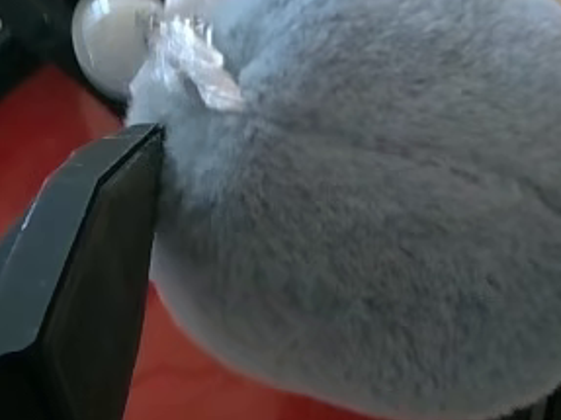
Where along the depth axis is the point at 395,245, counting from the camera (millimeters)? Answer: 112 mm
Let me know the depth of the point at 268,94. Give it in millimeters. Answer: 115 mm
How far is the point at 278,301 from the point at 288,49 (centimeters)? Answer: 3.7 cm
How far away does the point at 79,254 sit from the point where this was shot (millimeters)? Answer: 90 mm
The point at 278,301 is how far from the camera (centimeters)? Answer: 11.5 cm
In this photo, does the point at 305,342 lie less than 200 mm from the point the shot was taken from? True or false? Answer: true
